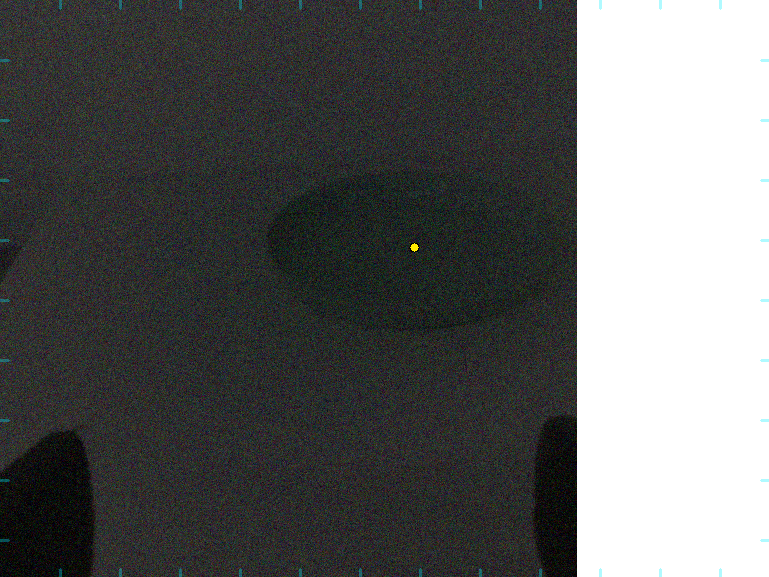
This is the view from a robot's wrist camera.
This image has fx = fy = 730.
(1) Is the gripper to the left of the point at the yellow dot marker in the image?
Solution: Yes.
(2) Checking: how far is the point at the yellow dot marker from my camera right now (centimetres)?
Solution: 48.3
